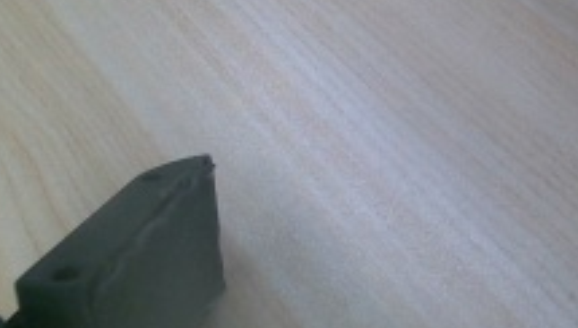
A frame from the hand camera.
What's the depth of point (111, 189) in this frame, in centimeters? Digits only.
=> 12.0
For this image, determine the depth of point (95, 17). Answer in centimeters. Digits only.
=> 14.3
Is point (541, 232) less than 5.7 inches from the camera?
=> Yes
